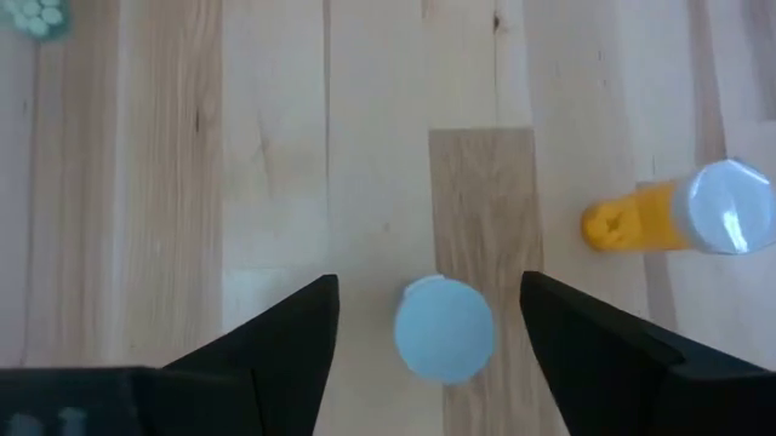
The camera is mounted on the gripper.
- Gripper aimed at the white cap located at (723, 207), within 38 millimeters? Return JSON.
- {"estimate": false}
